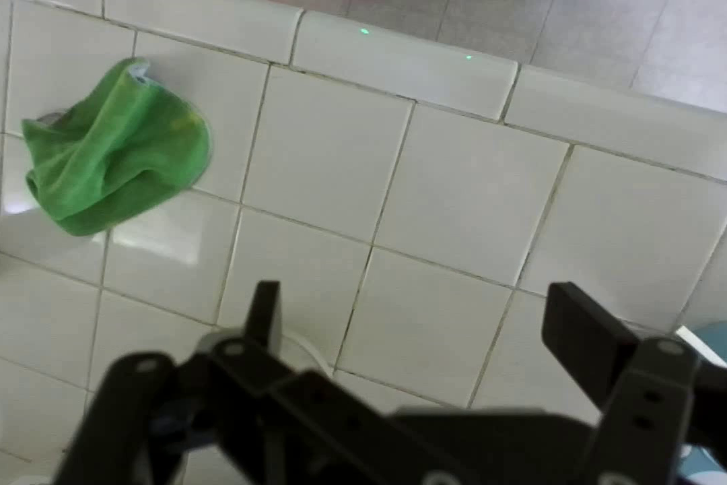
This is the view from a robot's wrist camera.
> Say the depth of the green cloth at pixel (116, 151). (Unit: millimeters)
400
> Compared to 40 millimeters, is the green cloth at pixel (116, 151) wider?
Yep.
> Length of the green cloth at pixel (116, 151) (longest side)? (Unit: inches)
5.7
